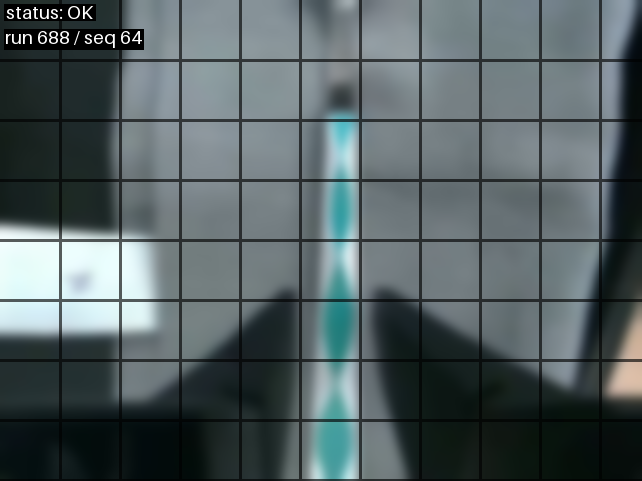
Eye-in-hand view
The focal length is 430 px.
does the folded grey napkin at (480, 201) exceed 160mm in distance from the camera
No.
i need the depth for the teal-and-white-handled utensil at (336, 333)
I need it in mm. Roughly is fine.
118mm.
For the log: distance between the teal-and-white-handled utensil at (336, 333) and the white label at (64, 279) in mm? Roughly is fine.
72mm.
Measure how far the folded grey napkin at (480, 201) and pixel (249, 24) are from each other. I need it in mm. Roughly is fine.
76mm.
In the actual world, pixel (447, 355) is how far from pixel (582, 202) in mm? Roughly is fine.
67mm.
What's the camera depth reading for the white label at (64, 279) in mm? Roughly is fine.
109mm.
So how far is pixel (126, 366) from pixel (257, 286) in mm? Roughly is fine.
51mm.
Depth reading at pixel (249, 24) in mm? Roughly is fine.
112mm.
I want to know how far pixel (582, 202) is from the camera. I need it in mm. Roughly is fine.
111mm.
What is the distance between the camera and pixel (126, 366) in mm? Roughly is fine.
133mm.
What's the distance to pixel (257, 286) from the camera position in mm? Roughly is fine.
123mm.
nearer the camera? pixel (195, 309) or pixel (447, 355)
Pixel (447, 355).
